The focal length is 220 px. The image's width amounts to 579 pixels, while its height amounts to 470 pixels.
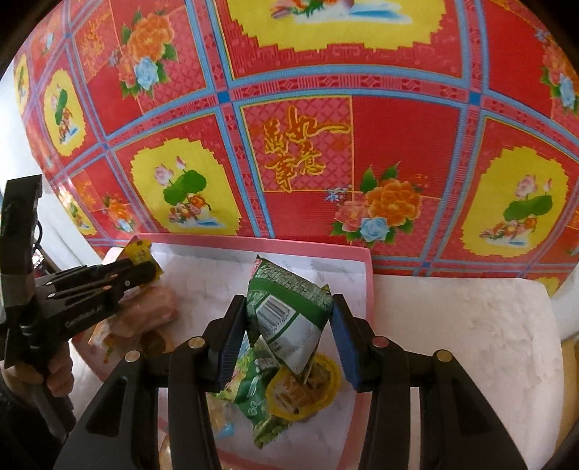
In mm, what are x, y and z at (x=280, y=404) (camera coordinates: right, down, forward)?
(-5, 91, 100)

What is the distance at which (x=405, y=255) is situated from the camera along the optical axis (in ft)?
0.567

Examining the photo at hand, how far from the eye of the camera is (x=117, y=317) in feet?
0.451

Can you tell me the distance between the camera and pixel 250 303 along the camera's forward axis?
0.109 meters

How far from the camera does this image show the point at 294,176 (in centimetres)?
14.6

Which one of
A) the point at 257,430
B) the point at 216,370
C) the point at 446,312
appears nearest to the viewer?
the point at 216,370

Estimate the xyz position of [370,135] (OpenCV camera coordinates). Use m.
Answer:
(0.046, -0.061, 0.112)

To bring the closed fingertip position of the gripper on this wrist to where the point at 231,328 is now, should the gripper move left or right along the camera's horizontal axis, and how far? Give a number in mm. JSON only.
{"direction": "left", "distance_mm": 26}

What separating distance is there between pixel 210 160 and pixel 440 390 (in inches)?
7.15

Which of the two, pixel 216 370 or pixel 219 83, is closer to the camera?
pixel 216 370

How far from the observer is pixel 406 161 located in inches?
4.57

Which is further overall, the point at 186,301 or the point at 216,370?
the point at 186,301

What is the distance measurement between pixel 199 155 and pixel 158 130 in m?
0.042

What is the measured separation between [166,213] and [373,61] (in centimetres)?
21.9

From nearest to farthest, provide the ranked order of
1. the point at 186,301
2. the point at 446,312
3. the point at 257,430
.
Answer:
the point at 257,430, the point at 446,312, the point at 186,301

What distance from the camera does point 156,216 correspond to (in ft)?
0.690

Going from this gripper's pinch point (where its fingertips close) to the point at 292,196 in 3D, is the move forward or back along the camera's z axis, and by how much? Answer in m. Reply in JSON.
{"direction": "forward", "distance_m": 0.029}

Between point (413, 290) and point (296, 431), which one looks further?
point (413, 290)

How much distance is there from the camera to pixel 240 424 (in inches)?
4.48

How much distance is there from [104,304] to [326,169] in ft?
0.582

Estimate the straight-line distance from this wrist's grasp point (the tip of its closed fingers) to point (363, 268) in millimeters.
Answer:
81

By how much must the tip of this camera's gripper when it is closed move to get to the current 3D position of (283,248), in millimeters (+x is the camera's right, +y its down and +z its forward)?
(-7, -31, 66)

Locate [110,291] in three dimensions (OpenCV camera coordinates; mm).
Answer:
(-128, 35, 117)

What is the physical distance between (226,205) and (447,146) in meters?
0.169

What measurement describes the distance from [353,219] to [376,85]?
3.84 inches

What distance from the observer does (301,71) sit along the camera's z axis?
0.304 feet

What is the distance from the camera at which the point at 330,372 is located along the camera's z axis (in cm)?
11.4
